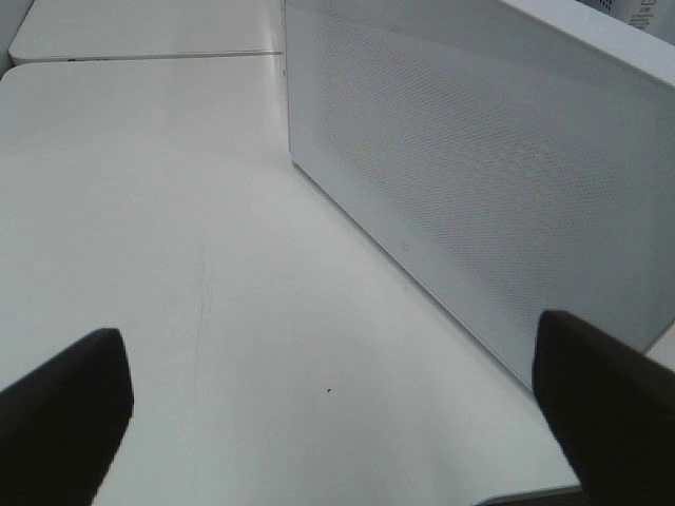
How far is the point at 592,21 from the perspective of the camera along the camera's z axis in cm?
25.0

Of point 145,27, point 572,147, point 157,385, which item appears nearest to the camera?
point 572,147

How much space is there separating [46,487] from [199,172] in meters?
0.481

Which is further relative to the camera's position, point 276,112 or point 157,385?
point 276,112

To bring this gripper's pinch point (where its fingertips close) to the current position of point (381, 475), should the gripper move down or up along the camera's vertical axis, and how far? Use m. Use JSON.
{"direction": "down", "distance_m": 0.132}

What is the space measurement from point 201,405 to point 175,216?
0.197 m

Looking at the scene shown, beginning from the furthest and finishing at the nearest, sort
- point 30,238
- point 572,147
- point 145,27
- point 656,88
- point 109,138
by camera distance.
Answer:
1. point 145,27
2. point 109,138
3. point 30,238
4. point 572,147
5. point 656,88

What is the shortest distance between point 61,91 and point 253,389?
0.470m

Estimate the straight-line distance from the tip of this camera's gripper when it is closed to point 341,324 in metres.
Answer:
0.310

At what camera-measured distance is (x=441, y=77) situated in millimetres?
321

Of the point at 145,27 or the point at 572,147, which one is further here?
the point at 145,27

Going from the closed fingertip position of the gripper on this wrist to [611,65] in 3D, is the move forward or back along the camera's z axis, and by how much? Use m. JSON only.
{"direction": "forward", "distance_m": 0.112}

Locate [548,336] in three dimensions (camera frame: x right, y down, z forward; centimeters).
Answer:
(4.7, 2.3, 11.4)

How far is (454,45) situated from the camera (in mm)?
302

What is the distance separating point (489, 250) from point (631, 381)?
27.4cm

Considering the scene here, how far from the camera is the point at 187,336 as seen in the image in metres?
0.416

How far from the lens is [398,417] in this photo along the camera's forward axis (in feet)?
1.233

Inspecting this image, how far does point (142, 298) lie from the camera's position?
1.440 feet

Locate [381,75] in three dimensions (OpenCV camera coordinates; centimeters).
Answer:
(3.2, -10.9, 36.8)

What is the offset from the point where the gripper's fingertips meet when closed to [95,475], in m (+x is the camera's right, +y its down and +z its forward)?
(-0.048, 0.017, -0.016)

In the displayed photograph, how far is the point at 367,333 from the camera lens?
422 mm

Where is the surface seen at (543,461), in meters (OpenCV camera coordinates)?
(0.142, 0.158, 0.359)

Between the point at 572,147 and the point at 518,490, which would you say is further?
the point at 518,490

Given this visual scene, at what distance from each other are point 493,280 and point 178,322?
0.248 metres

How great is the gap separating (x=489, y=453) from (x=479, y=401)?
3.7cm

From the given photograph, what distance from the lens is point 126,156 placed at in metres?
0.561

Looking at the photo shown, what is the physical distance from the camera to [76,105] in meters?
0.620
